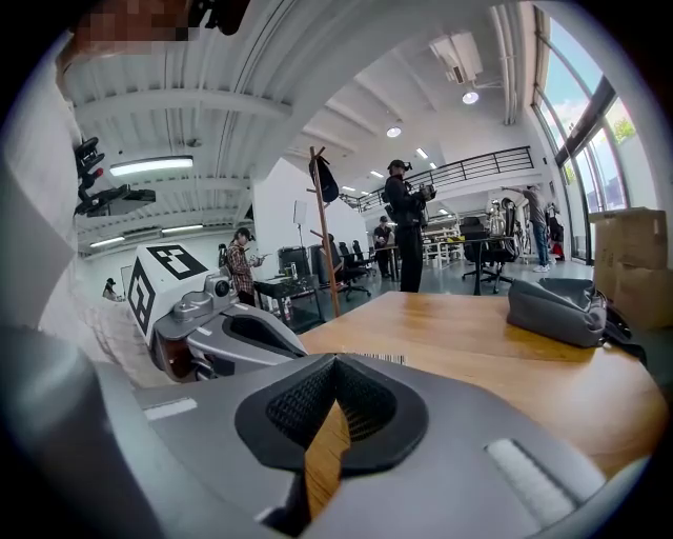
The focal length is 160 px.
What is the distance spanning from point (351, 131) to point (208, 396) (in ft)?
20.321

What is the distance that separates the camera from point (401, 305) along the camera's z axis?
0.710 metres

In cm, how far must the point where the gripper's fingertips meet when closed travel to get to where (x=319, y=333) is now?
51.1

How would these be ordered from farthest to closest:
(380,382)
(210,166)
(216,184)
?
(216,184) → (210,166) → (380,382)

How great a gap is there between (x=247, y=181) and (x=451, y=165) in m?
6.083

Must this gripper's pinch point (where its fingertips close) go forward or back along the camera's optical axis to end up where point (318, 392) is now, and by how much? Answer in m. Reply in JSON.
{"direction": "back", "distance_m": 0.029}

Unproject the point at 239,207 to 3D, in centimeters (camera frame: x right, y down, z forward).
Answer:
(-254.9, -168.8, 360.5)

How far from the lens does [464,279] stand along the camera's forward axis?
2440mm

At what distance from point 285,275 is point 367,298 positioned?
130.6 cm

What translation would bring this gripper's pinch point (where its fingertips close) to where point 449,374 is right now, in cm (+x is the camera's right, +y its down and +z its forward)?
(24.4, 16.1, 15.1)

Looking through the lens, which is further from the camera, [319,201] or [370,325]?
[319,201]

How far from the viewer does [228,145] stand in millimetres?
1680

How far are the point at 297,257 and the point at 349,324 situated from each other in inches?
103.73

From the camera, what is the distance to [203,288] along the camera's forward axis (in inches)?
5.37

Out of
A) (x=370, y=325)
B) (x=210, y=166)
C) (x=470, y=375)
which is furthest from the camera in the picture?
(x=210, y=166)

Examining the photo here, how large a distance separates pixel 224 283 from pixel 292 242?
3.269 metres

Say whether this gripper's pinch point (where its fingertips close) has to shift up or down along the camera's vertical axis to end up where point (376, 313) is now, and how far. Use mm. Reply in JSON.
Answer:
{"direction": "down", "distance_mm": 129}

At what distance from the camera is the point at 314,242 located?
12.284 ft

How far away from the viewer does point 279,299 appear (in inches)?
58.30

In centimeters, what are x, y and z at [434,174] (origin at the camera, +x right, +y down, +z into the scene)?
(344.0, -344.3, 452.1)

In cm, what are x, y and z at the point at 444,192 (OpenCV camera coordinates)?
(363.6, -271.5, 442.6)

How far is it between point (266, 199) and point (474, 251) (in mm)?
3310

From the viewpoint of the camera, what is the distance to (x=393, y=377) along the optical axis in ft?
0.211

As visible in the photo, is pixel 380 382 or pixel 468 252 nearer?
pixel 380 382

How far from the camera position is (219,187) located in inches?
94.50

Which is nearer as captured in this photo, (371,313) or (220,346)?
(220,346)

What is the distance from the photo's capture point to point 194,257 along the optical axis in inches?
5.60
